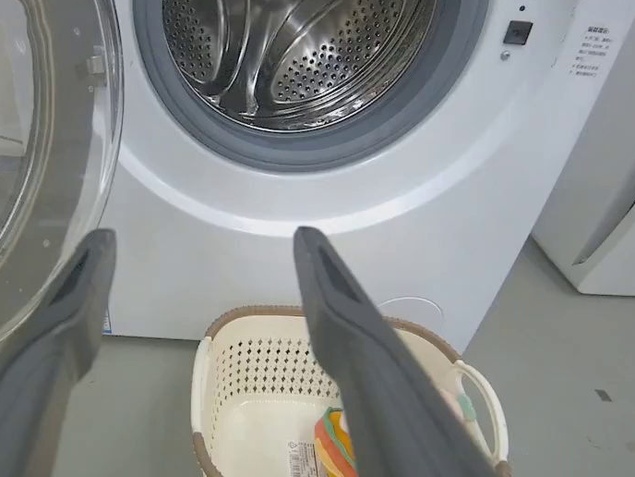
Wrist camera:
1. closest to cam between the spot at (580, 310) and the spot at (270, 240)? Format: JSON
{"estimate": "spot at (270, 240)"}
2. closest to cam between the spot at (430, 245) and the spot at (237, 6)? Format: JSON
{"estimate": "spot at (430, 245)"}
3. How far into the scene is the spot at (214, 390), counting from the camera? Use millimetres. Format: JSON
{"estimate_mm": 565}
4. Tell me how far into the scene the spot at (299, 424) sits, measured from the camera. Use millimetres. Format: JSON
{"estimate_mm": 614}
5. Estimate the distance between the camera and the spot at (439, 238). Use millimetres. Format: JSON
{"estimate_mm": 596}
